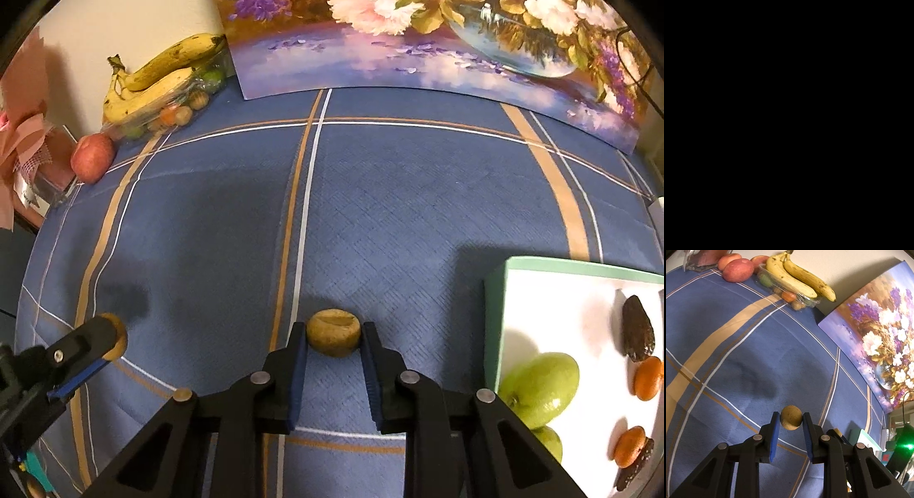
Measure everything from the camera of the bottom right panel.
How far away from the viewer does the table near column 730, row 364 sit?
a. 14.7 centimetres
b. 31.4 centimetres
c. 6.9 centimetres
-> a
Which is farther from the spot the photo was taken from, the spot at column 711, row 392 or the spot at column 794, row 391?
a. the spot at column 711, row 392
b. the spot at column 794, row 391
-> b
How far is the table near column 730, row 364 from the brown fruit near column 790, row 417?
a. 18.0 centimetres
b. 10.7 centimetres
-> b
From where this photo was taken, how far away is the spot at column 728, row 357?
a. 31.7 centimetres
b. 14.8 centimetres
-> b
